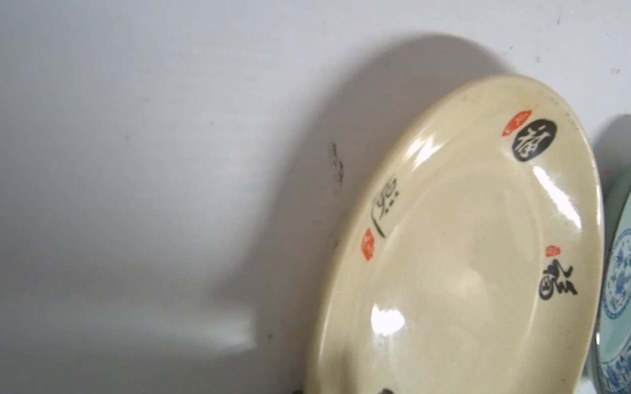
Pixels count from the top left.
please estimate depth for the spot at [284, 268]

0.09 m

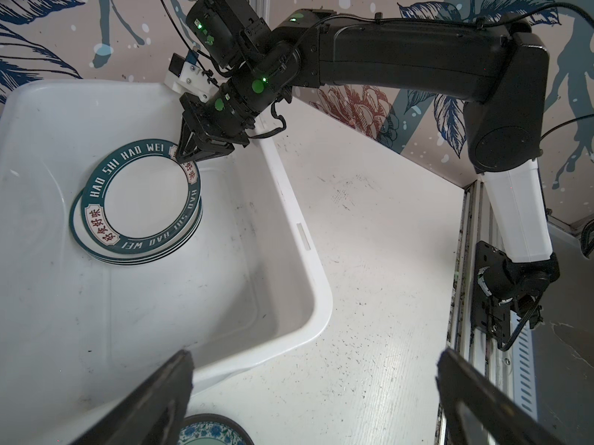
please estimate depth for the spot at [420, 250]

0.51 m

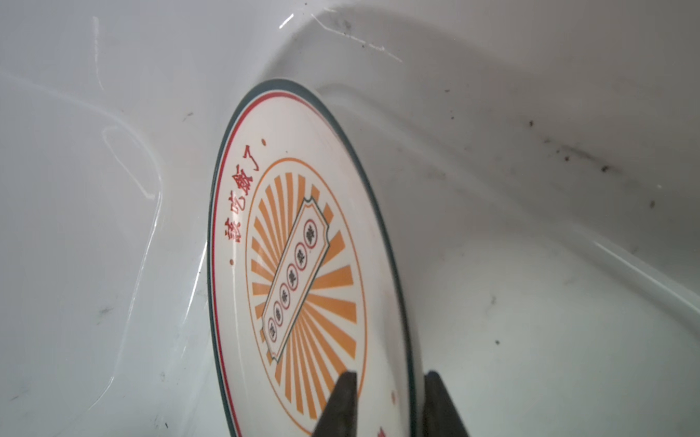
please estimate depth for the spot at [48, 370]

0.22 m

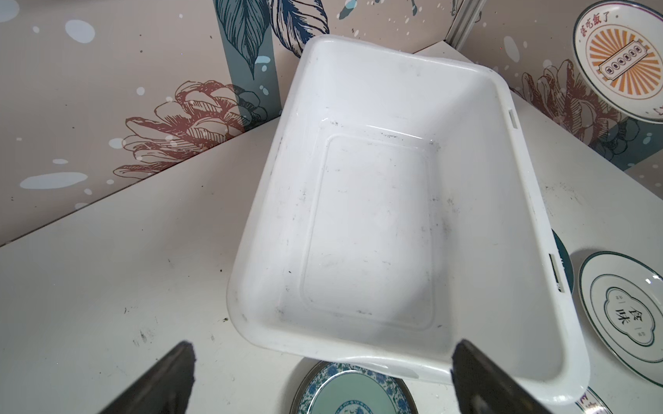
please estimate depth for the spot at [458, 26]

0.73 m

